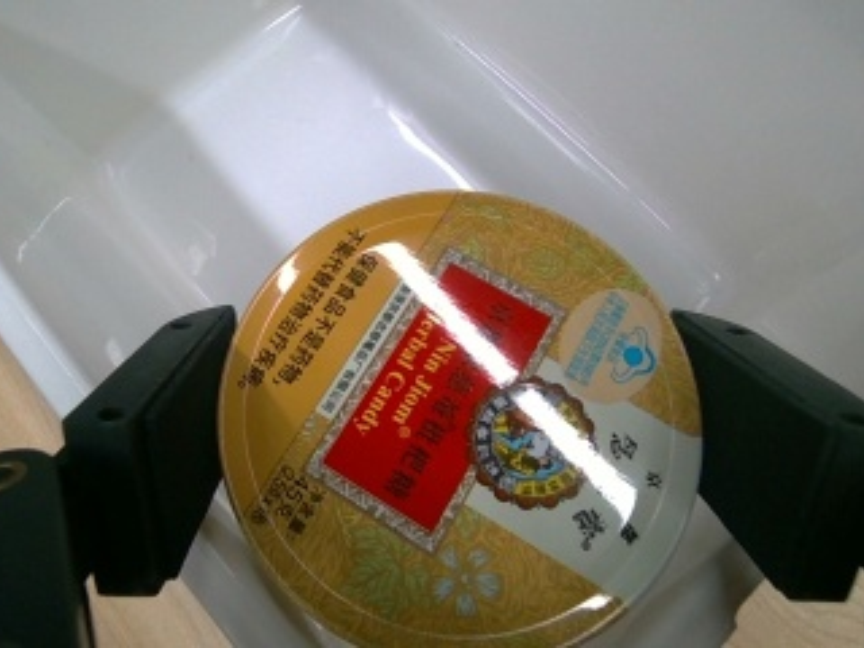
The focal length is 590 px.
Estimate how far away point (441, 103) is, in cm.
24.4
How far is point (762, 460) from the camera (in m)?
0.074
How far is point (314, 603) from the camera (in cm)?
7.5
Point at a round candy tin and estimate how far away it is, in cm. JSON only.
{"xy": [460, 411], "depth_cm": 8.1}
